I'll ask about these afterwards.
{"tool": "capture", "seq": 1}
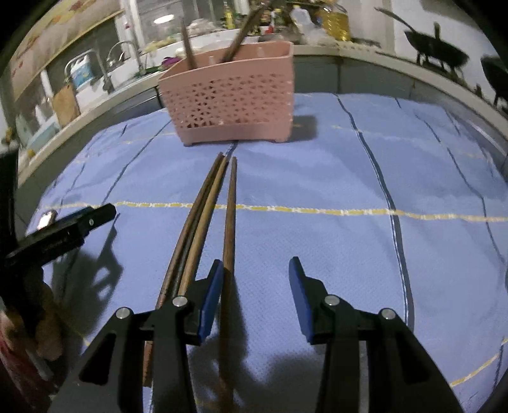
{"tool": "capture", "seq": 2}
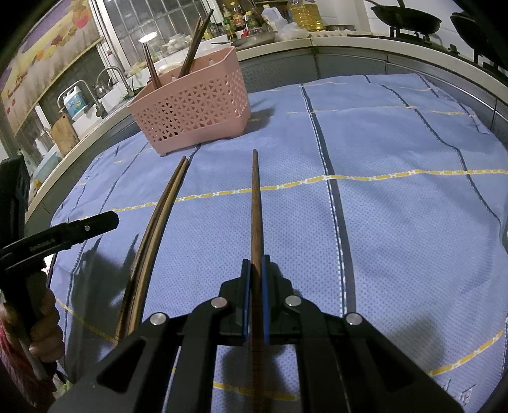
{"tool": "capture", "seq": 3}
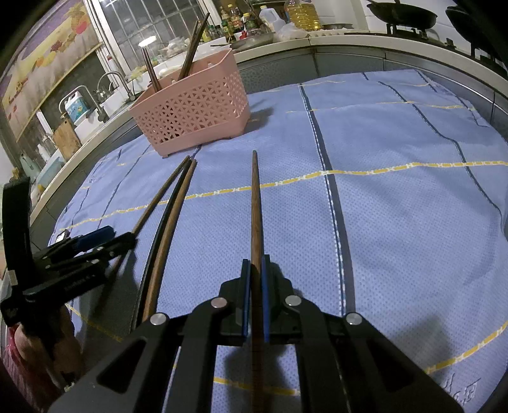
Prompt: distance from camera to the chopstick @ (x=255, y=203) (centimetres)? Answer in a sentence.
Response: The distance from the camera to the chopstick @ (x=255, y=203) is 16.1 centimeters.

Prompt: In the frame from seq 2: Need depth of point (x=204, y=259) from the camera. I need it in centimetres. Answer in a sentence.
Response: The camera is separated from point (x=204, y=259) by 14.4 centimeters.

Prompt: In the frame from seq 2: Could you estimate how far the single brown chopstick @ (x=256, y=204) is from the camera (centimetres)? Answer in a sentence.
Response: The camera is separated from the single brown chopstick @ (x=256, y=204) by 16.0 centimeters.

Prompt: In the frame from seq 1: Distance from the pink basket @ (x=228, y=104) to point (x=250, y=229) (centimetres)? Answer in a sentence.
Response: The actual distance between point (x=250, y=229) and the pink basket @ (x=228, y=104) is close to 14.4 centimeters.

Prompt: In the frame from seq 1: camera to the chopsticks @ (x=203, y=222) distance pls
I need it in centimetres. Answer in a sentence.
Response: Relative to the camera, the chopsticks @ (x=203, y=222) sits at a depth of 15.7 centimeters.

